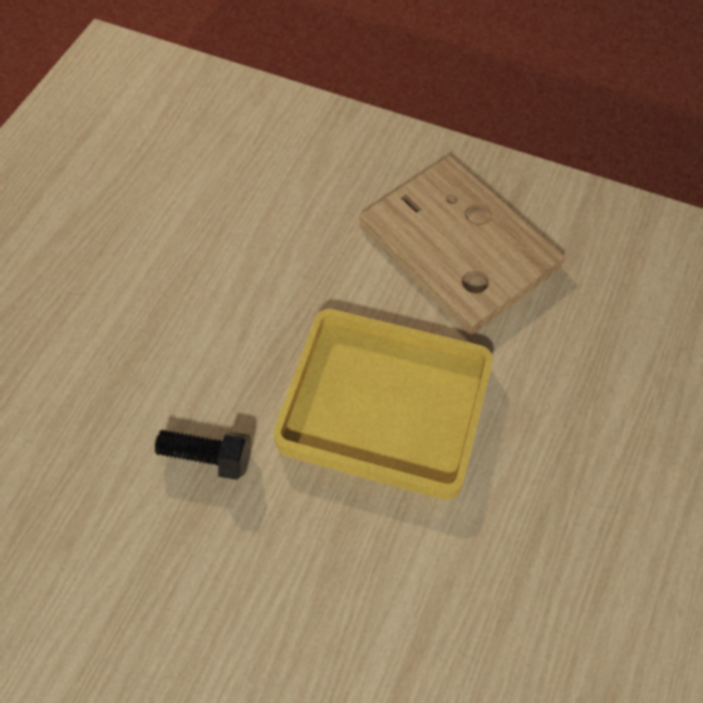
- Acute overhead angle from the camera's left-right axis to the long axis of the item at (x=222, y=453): 11°
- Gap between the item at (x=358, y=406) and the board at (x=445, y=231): 0.5 in
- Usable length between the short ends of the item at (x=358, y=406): 4.2 in
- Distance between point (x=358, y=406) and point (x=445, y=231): 5.4 in
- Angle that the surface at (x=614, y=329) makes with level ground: 0°
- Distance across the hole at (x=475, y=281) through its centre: 0.7 in
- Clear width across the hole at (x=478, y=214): 0.7 in
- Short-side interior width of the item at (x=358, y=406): 3.5 in
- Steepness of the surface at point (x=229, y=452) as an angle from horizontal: 1°
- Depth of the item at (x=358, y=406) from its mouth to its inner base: 0.5 in
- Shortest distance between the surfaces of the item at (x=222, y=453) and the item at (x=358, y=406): 0.5 in
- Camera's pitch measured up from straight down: 28°
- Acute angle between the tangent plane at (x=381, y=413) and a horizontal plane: 0°
